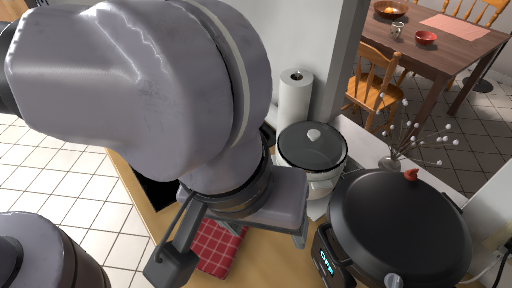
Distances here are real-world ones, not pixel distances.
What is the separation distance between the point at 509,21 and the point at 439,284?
3.301 metres

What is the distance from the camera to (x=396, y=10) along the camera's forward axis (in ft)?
7.481

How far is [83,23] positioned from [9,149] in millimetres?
2950

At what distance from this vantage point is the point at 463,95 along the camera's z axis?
238.6cm

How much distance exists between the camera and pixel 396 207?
58.0 cm

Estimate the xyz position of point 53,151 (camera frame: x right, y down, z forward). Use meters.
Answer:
(-1.658, 0.061, 2.291)

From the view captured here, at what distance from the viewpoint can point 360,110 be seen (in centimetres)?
261.8

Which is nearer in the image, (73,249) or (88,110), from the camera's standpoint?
(88,110)

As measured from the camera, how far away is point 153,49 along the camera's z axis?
0.321ft

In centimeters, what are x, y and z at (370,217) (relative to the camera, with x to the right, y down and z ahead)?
(23.1, 14.9, 56.5)

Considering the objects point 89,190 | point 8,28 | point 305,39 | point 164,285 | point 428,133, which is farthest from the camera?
point 428,133

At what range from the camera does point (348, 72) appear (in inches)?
35.65

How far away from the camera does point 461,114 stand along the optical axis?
8.417 ft

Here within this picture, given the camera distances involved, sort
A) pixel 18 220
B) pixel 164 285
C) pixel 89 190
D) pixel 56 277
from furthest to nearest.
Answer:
pixel 89 190, pixel 18 220, pixel 56 277, pixel 164 285

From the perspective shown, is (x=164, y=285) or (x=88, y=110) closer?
(x=88, y=110)

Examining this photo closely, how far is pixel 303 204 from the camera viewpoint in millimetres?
234

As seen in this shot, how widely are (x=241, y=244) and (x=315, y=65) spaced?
0.581 m

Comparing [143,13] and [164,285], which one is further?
[164,285]

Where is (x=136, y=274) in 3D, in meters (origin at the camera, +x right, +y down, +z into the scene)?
(-0.693, 0.756, 1.621)

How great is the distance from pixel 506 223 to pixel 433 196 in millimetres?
170

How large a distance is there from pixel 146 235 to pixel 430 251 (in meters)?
1.672

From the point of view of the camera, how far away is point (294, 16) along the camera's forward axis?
844 mm

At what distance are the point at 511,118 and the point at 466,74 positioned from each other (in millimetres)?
716
